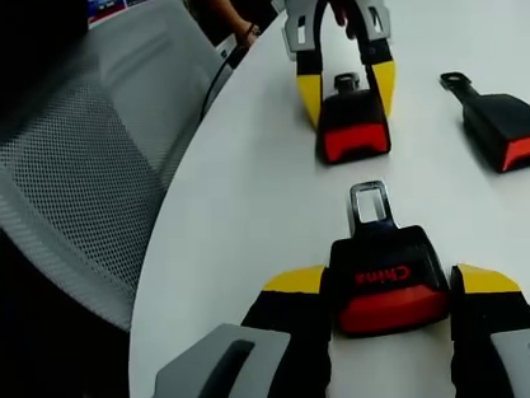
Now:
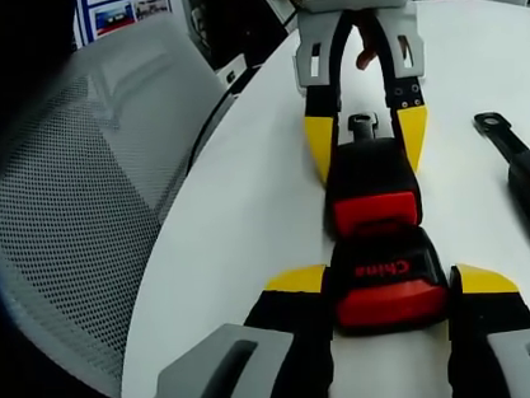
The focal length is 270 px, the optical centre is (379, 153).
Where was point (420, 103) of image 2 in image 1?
[389, 59]
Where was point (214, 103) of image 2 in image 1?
[213, 74]
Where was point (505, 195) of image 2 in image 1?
[459, 131]
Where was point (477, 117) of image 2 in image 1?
[442, 76]
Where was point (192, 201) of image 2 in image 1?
[199, 151]
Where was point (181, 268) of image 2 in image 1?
[191, 201]
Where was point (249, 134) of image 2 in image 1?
[247, 96]
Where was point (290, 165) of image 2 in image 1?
[284, 116]
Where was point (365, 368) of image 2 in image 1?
moved
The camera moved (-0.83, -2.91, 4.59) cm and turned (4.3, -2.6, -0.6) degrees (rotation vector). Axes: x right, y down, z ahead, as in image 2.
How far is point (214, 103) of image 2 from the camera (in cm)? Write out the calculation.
In image 1: (213, 74)
Lens distortion: too large to triangulate
Depth by eye ≈ 35.0 cm
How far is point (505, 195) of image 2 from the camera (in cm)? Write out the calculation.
In image 1: (459, 131)
Lens distortion: too large to triangulate
Depth by eye ≈ 16.4 cm
